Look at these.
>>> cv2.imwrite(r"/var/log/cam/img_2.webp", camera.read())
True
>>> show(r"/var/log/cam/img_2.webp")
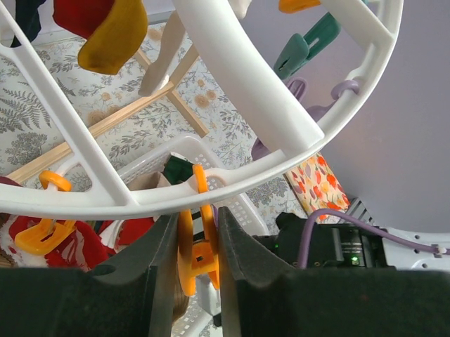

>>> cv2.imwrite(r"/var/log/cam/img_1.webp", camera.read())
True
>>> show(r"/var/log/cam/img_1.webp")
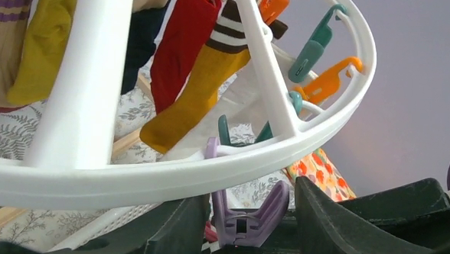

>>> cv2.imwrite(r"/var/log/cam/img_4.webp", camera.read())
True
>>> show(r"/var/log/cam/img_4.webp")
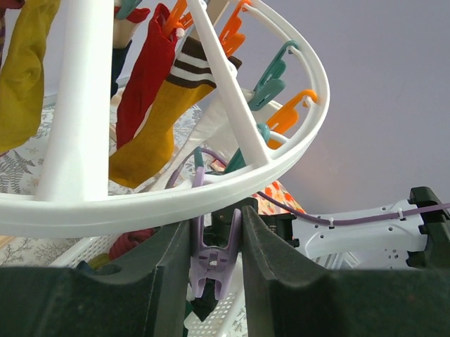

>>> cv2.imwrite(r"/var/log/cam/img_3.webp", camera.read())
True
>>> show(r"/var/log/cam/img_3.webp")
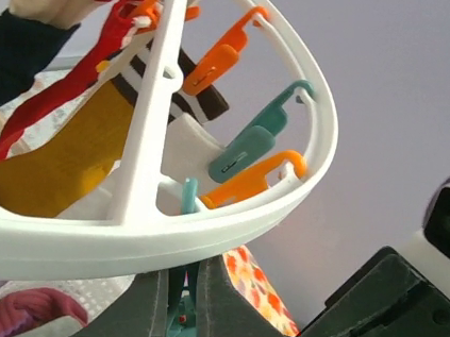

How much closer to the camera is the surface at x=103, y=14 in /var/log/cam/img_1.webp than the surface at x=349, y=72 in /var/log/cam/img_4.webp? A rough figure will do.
597mm
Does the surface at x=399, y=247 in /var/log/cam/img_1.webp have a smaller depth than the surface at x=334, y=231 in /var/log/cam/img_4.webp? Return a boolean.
true
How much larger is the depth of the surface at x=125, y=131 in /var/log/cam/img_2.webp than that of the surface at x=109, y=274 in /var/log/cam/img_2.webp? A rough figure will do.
538mm
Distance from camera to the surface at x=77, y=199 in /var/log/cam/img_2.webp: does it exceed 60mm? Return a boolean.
true
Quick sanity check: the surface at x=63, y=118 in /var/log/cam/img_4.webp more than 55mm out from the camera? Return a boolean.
true
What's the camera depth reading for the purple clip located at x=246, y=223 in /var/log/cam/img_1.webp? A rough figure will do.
151mm
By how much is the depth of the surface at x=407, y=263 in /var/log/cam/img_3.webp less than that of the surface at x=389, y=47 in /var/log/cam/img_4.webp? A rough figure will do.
423mm
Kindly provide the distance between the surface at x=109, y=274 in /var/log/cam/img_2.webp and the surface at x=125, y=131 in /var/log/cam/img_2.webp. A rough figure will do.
575mm
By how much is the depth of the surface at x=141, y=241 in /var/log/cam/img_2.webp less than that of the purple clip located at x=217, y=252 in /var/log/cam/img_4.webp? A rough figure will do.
37mm
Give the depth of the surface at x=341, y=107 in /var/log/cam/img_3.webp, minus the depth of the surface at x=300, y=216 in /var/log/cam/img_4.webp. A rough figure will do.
336mm
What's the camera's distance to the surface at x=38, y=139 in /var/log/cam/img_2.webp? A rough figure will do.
504mm
